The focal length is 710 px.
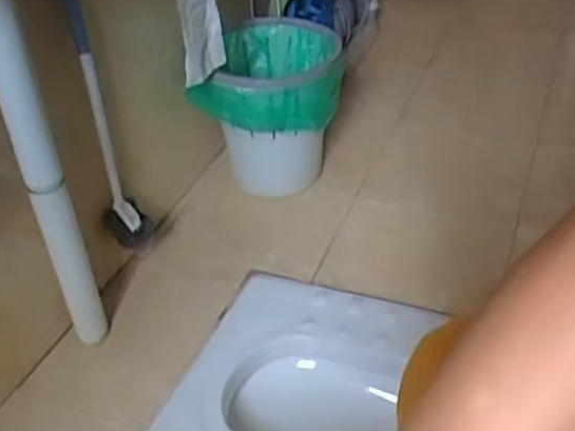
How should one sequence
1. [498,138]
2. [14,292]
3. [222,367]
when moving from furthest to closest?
[498,138]
[222,367]
[14,292]

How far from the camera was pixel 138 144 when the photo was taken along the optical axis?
47.60 inches

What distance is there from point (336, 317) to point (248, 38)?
55.9 centimetres

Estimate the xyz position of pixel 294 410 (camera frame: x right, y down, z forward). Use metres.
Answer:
(0.011, 0.299, 1.091)

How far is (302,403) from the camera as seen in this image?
1091mm

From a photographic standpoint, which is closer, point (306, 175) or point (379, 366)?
point (379, 366)

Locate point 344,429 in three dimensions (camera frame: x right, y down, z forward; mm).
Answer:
(86, 324, 1074)

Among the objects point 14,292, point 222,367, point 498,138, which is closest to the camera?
point 14,292

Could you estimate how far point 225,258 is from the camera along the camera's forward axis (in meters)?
1.194

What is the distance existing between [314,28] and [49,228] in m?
0.608

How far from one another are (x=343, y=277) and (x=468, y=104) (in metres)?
0.659

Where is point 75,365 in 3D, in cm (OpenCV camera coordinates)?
(-30.5, 21.6, 102.8)

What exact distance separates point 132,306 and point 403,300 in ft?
1.403

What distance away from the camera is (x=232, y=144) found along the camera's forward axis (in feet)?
4.158

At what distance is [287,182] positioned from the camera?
133.6cm

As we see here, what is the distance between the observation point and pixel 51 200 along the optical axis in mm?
923

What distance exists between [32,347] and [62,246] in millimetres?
147

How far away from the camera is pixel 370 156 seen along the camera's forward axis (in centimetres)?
148.6

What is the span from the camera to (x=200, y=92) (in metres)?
1.140

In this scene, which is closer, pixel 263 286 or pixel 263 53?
pixel 263 286

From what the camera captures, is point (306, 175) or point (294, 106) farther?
point (306, 175)

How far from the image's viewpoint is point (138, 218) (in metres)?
1.163

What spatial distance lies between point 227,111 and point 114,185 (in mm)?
222
